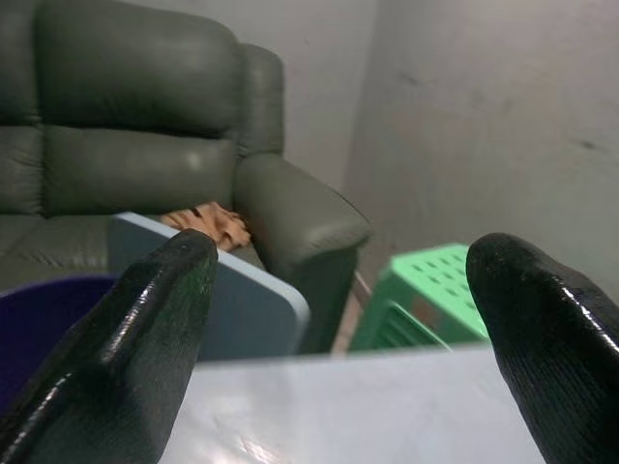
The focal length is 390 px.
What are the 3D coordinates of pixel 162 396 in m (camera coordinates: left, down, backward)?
(0.027, 0.031, -0.071)

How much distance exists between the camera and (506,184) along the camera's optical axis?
883 mm

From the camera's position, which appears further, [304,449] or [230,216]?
[230,216]

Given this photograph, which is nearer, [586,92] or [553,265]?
[553,265]

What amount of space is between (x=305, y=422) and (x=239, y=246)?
0.76 m

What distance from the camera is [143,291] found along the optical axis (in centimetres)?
6.8

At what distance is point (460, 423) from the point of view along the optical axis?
22.2 cm

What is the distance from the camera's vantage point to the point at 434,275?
0.70 meters

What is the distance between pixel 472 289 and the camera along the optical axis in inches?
3.93

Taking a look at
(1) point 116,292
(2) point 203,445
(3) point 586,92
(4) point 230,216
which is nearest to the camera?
(1) point 116,292

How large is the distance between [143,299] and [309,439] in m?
0.16

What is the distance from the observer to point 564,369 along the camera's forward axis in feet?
0.22

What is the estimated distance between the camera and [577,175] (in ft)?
2.55

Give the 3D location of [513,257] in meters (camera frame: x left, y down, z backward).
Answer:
(-0.044, 0.006, -0.084)

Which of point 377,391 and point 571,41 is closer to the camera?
point 377,391

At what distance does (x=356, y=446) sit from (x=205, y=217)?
89.9 centimetres

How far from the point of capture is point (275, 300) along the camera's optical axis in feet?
1.64

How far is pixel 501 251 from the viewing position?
3.48 inches

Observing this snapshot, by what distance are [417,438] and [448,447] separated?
0.66 inches

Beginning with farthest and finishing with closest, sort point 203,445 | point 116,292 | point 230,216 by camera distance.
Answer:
1. point 230,216
2. point 203,445
3. point 116,292

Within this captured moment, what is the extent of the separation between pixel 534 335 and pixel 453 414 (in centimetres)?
18.2

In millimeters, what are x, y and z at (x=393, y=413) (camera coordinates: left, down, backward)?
(-48, 104, -219)

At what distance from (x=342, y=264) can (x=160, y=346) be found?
32.25 inches
